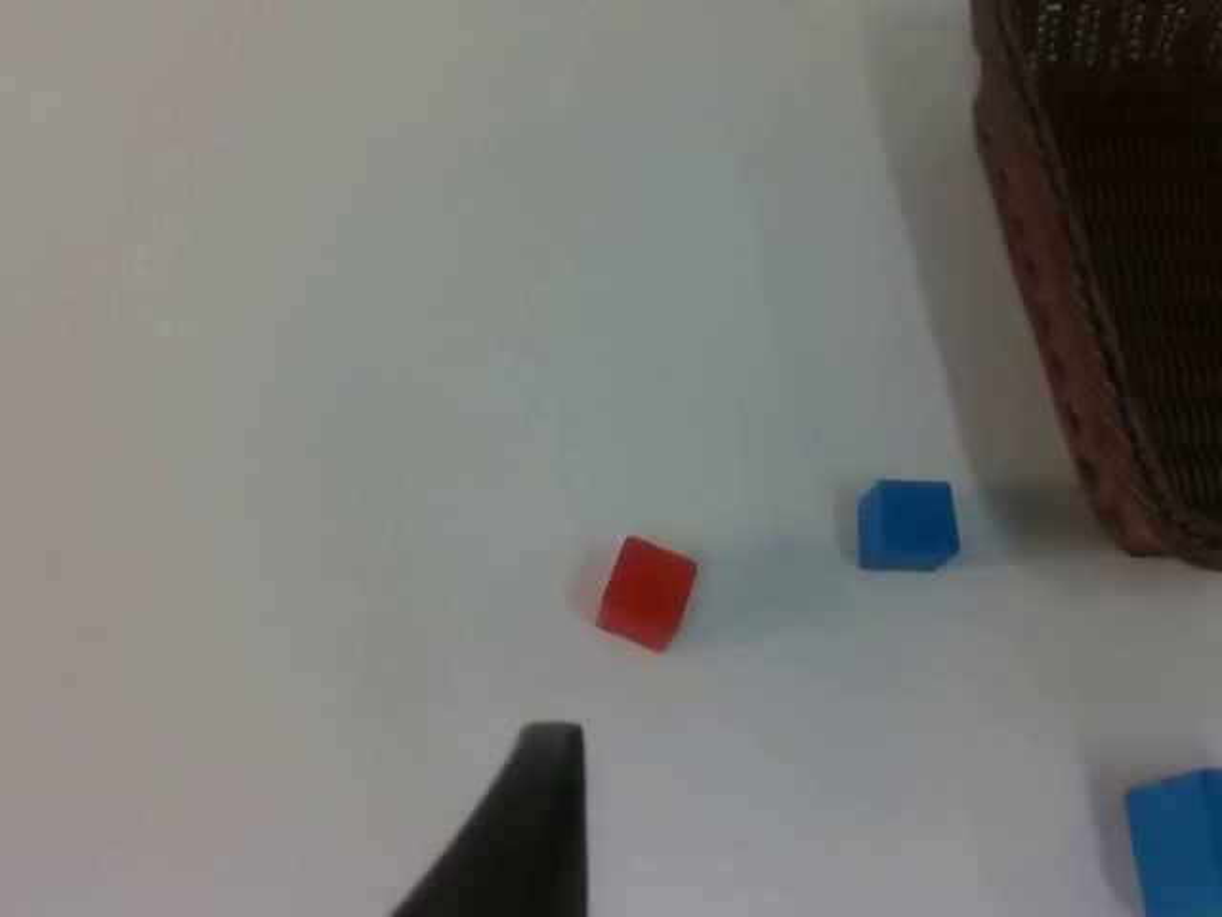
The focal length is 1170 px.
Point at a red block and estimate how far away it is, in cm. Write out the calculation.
Pixel: (648, 595)
Edges: (629, 639), (665, 548)
Size in pixels = sqrt((665 - 629)^2 + (639 - 548)^2) = 98 px
True size: about 3.6 cm
Distance = focal length * true size / size in pixels = 1170 * 3.6 / 98 = 43.0 cm
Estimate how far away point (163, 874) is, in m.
0.391
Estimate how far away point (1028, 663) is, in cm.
45.9
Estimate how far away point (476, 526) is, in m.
0.455
